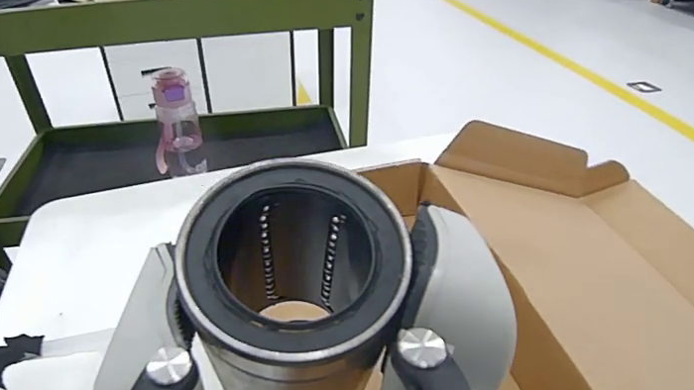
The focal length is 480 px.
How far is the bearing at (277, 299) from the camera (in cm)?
10.4
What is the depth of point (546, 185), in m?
0.51
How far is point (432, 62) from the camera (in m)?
2.43
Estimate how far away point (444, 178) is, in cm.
45.2
